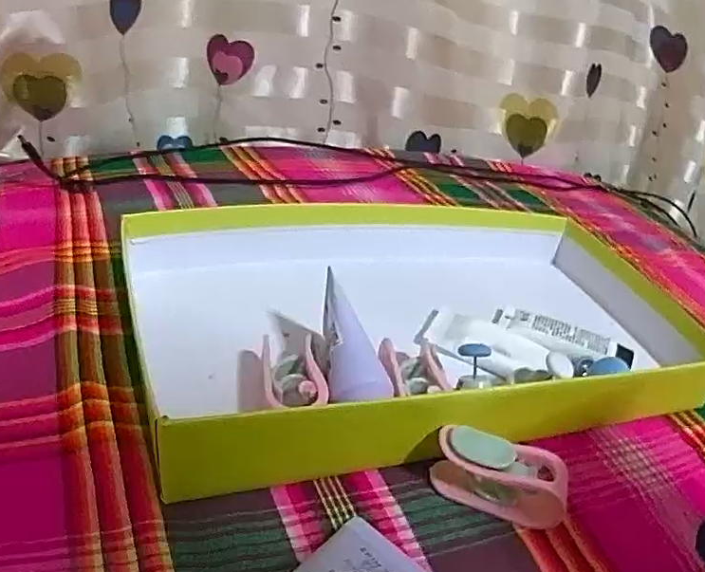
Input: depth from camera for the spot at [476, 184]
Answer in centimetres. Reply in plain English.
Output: That's 53.5 cm.
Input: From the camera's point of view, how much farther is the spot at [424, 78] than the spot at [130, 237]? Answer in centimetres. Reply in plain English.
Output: By about 30.0 cm.
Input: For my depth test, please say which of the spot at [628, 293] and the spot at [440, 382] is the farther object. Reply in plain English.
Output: I think the spot at [628, 293].
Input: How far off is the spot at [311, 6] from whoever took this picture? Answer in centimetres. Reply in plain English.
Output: It's about 50.4 cm away.
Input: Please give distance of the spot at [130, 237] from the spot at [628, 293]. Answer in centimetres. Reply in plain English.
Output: That's roughly 28.2 cm.
